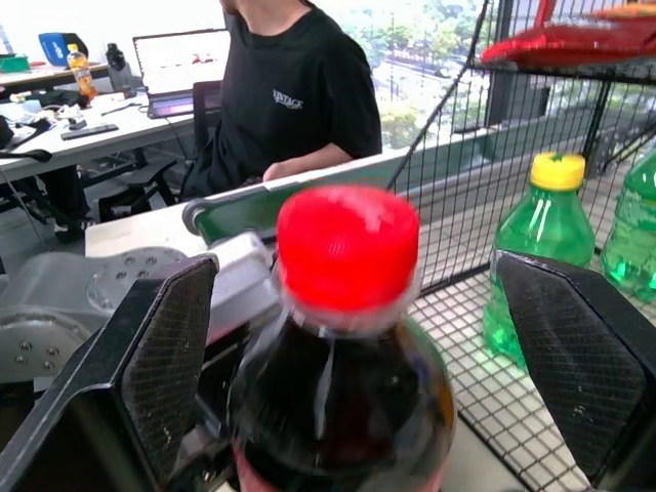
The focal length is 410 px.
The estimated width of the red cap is 2.7 centimeters.
